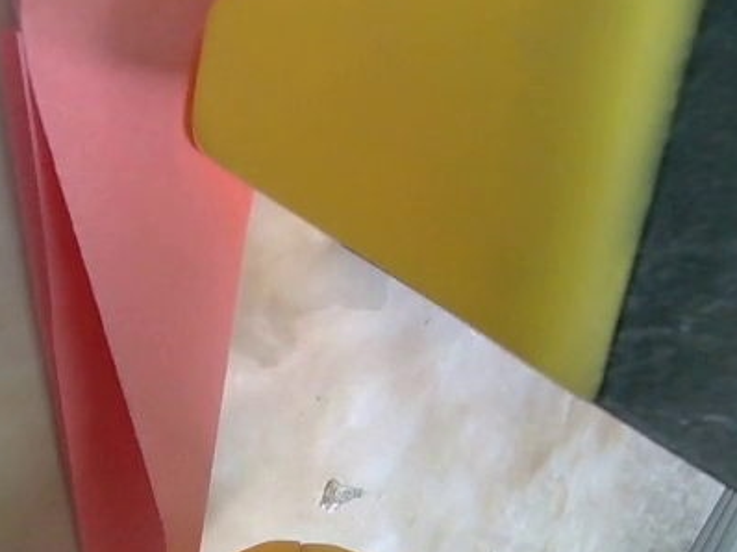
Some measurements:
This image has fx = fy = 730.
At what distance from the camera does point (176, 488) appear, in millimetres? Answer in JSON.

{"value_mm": 91}

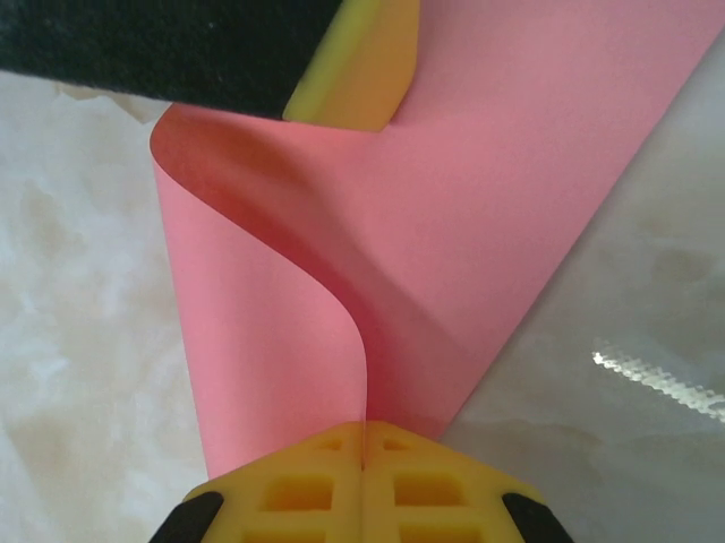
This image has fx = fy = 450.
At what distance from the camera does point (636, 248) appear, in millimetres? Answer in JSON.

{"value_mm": 85}

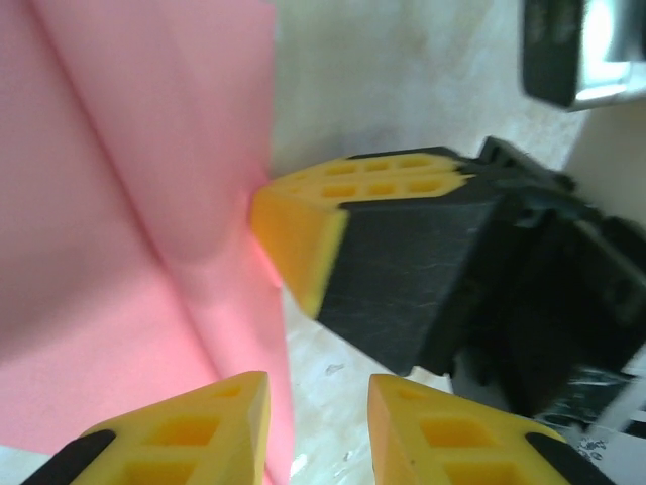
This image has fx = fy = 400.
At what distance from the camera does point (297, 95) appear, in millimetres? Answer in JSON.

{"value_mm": 131}

